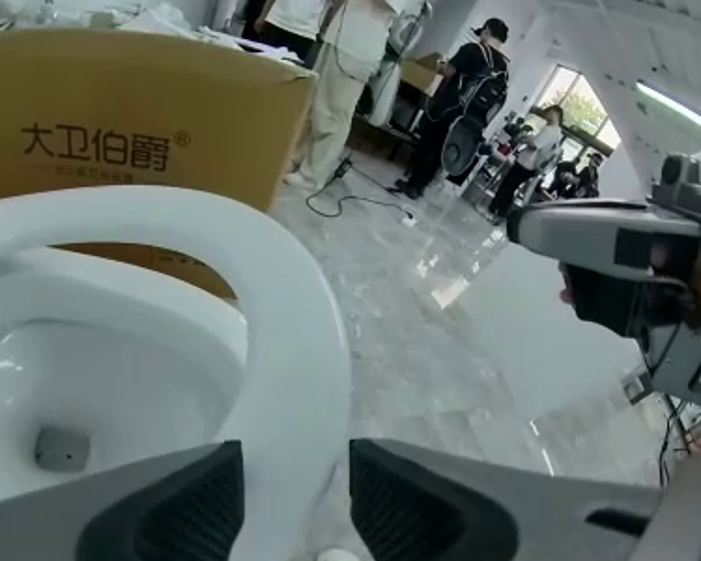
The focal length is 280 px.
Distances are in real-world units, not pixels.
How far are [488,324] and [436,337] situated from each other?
0.383 m

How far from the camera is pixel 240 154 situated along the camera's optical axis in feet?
1.758

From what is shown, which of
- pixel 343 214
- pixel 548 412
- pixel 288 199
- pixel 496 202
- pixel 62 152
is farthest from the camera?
pixel 496 202

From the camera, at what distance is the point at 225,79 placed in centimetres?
42.8

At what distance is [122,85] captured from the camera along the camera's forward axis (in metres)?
0.357

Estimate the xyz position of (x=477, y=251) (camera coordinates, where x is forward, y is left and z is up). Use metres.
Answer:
(2.435, -1.108, 0.259)

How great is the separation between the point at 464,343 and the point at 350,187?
129.2 cm

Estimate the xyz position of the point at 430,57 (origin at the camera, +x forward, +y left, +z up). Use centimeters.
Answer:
(303.3, -107.3, 272.1)

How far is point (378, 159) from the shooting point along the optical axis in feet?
10.203

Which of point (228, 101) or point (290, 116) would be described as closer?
point (228, 101)

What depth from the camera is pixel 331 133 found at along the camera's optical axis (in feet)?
4.853

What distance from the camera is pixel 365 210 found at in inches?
72.23

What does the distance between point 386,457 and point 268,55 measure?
64.3 cm

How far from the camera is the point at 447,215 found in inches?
108.53

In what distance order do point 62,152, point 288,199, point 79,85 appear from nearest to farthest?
point 79,85, point 62,152, point 288,199

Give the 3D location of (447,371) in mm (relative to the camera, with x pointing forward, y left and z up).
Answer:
(1097, -398, -356)

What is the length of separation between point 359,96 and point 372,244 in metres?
0.798

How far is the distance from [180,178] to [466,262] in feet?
6.480

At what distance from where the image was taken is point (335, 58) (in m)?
1.213

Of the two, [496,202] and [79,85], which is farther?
[496,202]

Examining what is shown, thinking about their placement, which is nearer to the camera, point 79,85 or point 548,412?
point 79,85

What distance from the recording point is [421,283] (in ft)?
4.893

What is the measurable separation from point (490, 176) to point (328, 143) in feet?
12.921
